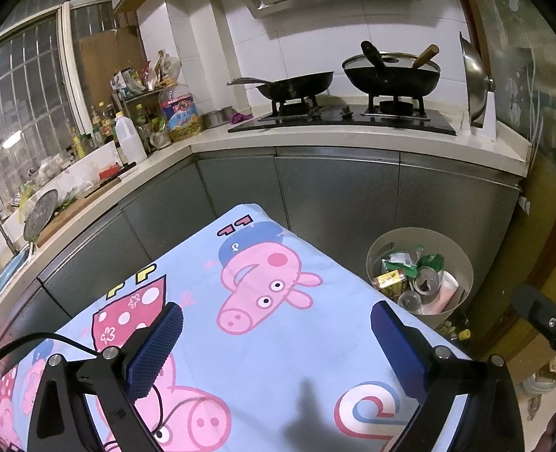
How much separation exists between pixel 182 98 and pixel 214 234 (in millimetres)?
826

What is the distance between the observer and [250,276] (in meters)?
0.363

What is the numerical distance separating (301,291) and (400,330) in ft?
0.818

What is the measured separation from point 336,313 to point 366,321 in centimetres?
4.2

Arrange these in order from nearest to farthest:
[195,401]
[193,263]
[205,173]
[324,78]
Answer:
[195,401] → [193,263] → [324,78] → [205,173]

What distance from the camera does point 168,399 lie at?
0.209 metres

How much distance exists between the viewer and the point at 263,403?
202mm

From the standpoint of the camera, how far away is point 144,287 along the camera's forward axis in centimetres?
38.5

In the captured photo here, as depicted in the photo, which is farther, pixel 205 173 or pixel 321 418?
pixel 205 173

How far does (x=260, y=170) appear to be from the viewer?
2.490ft

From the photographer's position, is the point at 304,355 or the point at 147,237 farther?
the point at 147,237

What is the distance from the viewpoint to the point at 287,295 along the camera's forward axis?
32.1cm

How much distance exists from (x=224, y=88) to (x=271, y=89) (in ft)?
1.793

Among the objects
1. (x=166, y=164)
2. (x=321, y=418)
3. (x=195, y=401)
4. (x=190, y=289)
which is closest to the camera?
(x=321, y=418)

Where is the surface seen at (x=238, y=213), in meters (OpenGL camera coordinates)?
(-0.087, 0.028, -0.503)

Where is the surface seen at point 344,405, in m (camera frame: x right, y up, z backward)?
(0.073, -0.193, -0.185)

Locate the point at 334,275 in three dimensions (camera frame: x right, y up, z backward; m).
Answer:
(0.084, -0.073, -0.327)

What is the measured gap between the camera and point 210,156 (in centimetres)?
83.7

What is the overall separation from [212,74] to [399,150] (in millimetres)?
1104

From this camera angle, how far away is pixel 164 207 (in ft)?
2.612

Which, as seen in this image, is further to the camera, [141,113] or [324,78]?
[141,113]

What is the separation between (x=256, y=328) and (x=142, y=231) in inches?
25.44

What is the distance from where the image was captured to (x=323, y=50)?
823mm
